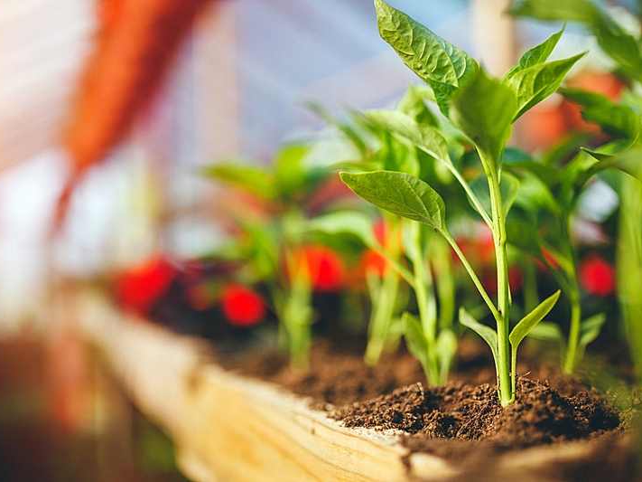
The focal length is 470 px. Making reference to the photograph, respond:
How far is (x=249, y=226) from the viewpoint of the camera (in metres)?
0.72

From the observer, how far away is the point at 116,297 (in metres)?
2.14

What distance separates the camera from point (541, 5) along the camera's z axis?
0.39 m

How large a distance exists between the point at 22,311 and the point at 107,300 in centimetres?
483

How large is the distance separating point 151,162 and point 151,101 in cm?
127

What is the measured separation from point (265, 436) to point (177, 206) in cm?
311

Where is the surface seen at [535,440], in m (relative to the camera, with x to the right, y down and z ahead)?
(0.11, 0.10, 0.24)

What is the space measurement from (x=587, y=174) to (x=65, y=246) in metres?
4.70

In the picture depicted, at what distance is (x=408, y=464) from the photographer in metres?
0.24

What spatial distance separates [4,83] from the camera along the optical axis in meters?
2.57

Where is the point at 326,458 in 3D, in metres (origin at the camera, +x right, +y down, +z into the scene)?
(0.00, 0.16, 0.34)

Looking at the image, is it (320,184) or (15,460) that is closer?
(320,184)

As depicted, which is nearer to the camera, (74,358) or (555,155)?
(555,155)

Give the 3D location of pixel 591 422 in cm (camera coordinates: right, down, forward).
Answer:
(16, 11, 27)

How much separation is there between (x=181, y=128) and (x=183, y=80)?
1682 millimetres

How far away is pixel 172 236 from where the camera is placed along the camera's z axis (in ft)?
9.80

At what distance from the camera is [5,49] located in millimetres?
2152

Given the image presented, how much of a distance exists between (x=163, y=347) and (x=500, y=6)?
3.48 feet

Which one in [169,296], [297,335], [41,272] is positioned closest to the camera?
[297,335]

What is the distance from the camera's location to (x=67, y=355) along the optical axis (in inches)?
129

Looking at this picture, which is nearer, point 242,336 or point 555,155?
point 555,155

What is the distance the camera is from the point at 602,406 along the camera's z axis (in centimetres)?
28

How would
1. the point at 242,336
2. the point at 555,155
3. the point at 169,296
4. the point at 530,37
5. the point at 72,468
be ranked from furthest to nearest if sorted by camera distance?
the point at 72,468 > the point at 530,37 > the point at 169,296 > the point at 242,336 > the point at 555,155
